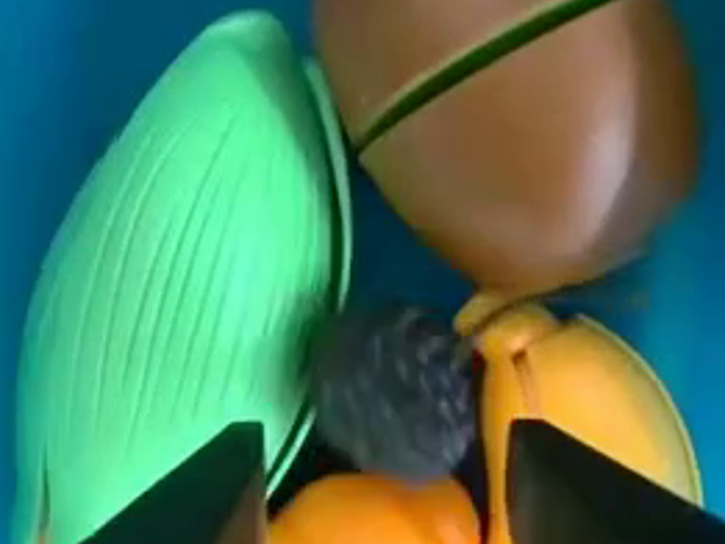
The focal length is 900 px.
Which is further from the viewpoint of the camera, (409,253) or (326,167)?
(409,253)

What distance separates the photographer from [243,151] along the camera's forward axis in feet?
0.421

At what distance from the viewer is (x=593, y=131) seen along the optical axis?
0.403 feet

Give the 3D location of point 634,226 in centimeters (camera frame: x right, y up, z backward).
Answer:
(3.9, 0.6, -13.1)

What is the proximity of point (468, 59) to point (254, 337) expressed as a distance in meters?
0.049

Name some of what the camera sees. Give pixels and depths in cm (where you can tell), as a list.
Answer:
- brown kiwi [509,92]: 12.2 cm
- green pepper [187,287]: 12.6 cm
- yellow banana [601,428]
- dark berry [398,392]: 13.3 cm

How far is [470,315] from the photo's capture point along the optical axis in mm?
143

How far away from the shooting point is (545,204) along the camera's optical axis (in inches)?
4.95

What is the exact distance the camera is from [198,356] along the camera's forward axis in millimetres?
127

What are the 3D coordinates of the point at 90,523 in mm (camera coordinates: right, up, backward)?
(-40, -37, -130)

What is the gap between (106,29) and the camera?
168 mm

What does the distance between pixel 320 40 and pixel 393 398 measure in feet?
0.179

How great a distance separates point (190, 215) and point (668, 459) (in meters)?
0.082

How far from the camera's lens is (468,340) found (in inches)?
5.53

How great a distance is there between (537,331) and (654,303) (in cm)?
3.5

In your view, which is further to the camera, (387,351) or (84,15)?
(84,15)

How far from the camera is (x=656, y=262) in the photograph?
0.164 meters

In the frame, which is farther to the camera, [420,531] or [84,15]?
[84,15]
